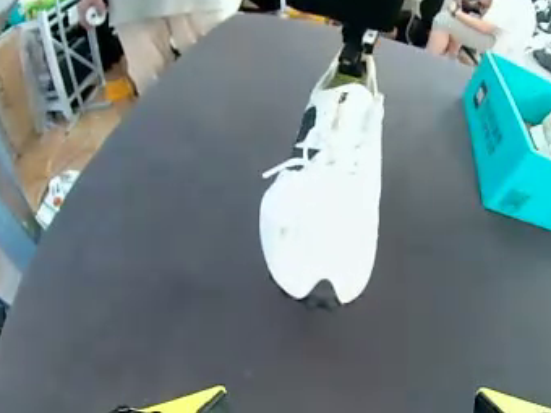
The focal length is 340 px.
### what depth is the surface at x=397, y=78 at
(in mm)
I'd say 707mm.

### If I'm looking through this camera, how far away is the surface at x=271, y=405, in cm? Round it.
That's 30cm.

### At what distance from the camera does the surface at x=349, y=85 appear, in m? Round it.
0.32m or so.

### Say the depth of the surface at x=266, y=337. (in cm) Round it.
Estimated at 35cm.

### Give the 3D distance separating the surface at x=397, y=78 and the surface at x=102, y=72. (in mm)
2121mm or so.

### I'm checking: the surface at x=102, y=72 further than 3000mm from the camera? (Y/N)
N

